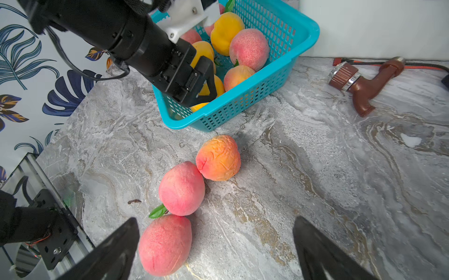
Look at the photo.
I need the image direction: is the basket at 290,31 up or down from the orange-yellow peach at 219,162 in this shot?
=> Up
Moving the orange-pink peach at 181,187 horizontally to reach the basket at 290,31: right or left?
=> Right
Judging by the photo, is the orange-yellow peach at 219,162 more to the left or more to the right than the basket at 290,31?
=> Left
Take the orange-pink peach at 181,187 as the reference point: in the frame, is the basket at 290,31 up or down from it?
=> Up
For reaching the orange-pink peach at 181,187, does the orange peach at 239,73 go up or down in the picture?
=> Down
Should the gripper move right or left so that it ends up closer to the orange peach at 239,73?
=> Right
